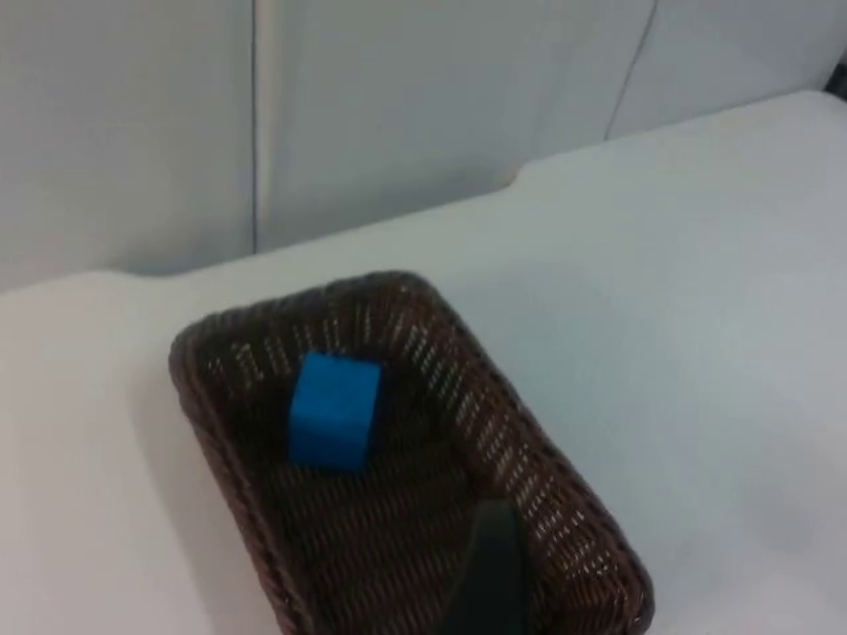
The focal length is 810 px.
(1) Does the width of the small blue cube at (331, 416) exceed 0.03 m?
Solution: Yes
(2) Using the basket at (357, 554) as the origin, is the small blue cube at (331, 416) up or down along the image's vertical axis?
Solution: Up
